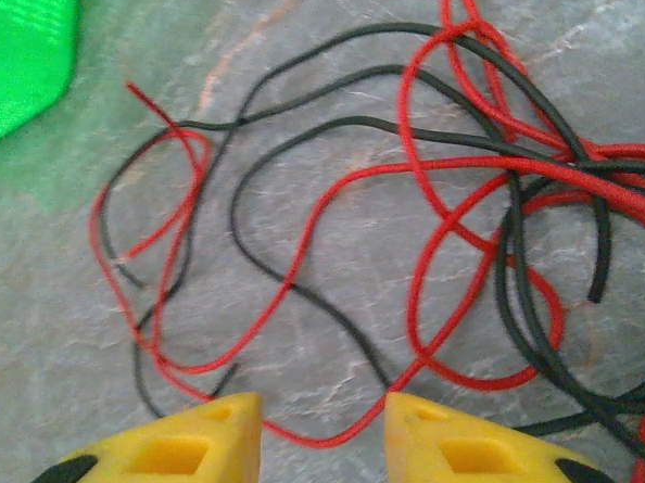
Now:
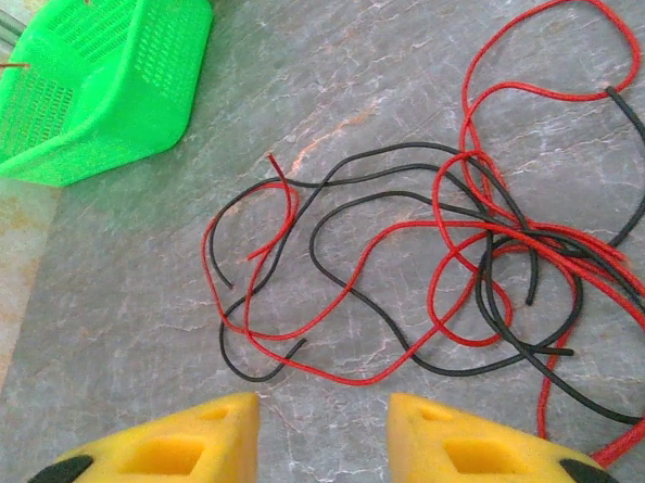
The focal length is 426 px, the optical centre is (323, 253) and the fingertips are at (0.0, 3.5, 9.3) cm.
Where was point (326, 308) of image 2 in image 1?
[263, 314]
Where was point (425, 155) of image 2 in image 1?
[385, 50]
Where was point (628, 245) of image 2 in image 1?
out of view
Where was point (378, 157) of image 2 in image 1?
[314, 67]
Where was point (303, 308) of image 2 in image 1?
[234, 315]
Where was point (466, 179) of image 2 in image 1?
[459, 80]
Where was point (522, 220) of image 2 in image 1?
[573, 142]
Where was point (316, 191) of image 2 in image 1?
[228, 135]
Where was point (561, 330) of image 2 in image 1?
out of view
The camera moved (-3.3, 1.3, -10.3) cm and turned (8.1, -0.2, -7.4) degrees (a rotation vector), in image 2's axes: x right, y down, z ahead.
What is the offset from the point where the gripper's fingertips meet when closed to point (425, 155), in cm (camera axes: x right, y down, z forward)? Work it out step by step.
Same point in image 1: (385, 50)
Lens distortion: small
Corrected for the turn = (385, 50) rotated by (-8.1, 0.2, 7.4) degrees = (404, 128)
Disparity in y = 128 - 155 = -27 px
Pixels from centre = 128 - 253 = -125 px
Depth = (focal length × move down - pixels from centre × move ahead) / disparity = (426 × 1.3 - (-125) × (-10.3)) / (-27) = (553.8 - 1287.5) / (-27) = -733.7 / (-27) = 27.2 cm
Right of the camera = (x - centre x) × depth / focal length = (425 - 323) × 27.2 / 426 = 6.5 cm
Down from the camera = (y - centre y) × depth / focal length = (155 - 253) × 27.2 / 426 = -6.3 cm
From the fingertips = (right, down, depth) - fingertips = (6.5, -6.3, 27.2) - (0.0, 3.5, 9.3) = (6.5, -9.8, 17.9) cm
Would closing now pinch that exact spot? no
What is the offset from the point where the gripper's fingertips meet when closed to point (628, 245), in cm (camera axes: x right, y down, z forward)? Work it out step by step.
Same point in image 1: out of view, so can't triangulate
Estimated depth ≈ 19.9 cm
Right of the camera ≈ 14.4 cm
Down from the camera ≈ -0.4 cm
From the fingertips = (right, down, depth) - fingertips = (14.4, -0.4, 19.9) - (0.0, 3.5, 9.3) = (14.4, -3.9, 10.6) cm
Would closing now pinch that exact spot? no
